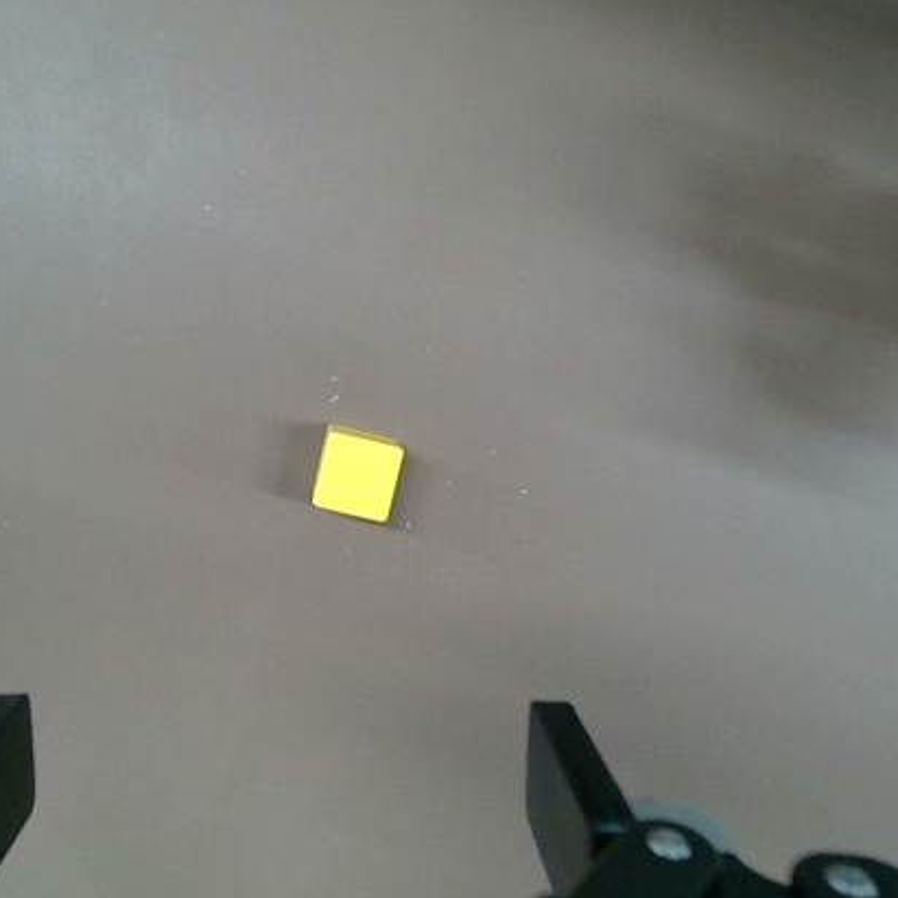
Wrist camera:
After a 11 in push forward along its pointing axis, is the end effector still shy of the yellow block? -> yep
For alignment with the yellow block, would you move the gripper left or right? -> Easy: right.
